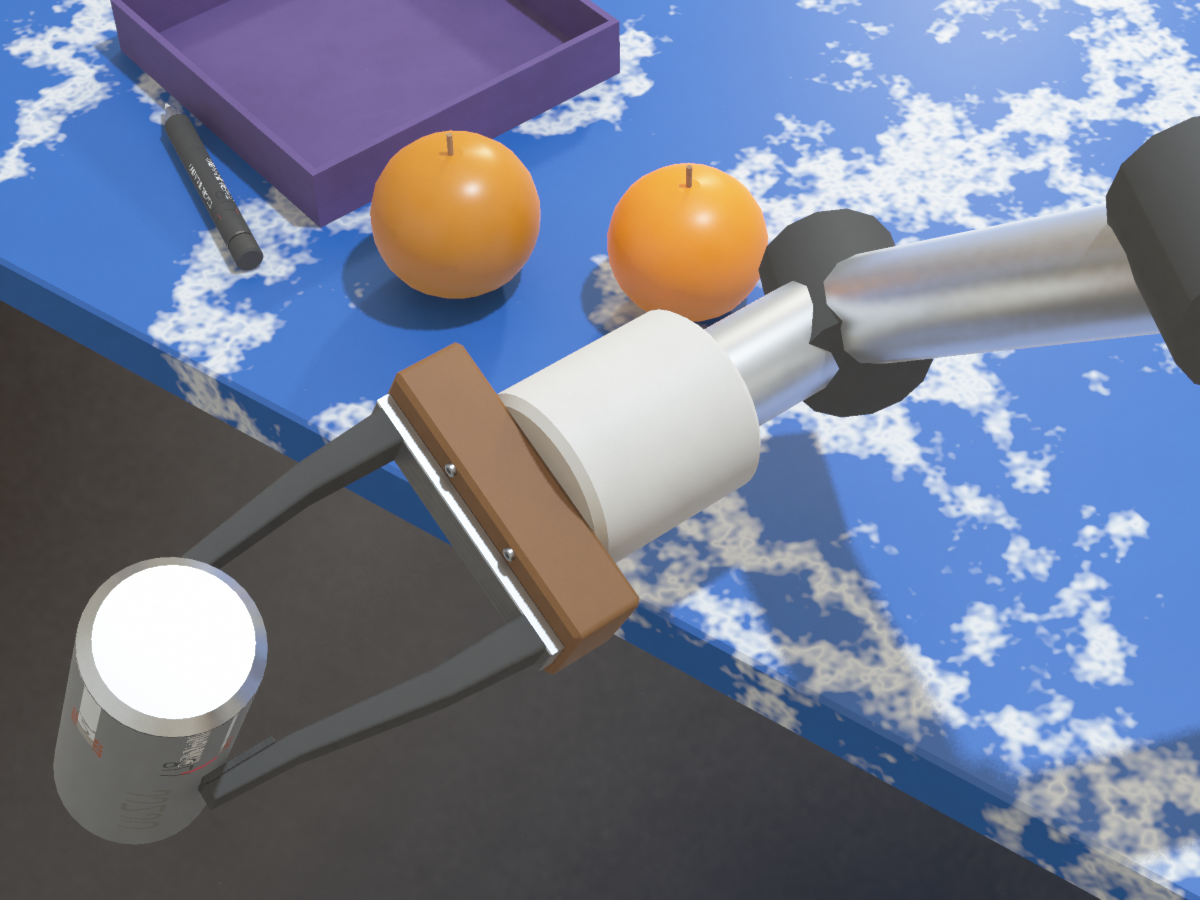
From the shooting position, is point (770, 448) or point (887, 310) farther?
point (770, 448)

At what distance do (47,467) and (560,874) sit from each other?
0.610 m

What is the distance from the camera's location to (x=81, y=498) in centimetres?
183.6

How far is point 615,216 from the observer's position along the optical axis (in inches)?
35.21

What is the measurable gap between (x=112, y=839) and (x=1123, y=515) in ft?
1.323

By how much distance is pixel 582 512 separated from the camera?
702 mm

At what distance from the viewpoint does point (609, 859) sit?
1.585 metres

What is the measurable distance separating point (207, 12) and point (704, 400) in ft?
1.534

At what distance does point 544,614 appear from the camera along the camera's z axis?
0.695 meters

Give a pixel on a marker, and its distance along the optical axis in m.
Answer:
(212, 190), 0.961 m

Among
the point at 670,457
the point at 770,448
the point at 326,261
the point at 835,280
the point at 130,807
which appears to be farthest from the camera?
the point at 326,261

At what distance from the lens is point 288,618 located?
5.721 feet

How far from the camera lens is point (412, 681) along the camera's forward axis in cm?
67.5

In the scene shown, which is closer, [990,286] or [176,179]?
[990,286]

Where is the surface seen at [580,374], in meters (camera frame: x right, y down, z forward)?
(-0.006, -0.025, 0.713)

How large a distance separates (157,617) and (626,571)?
0.261 metres

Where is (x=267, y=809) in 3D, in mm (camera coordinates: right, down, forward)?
(-251, 271, 1619)

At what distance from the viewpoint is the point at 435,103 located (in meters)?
1.017
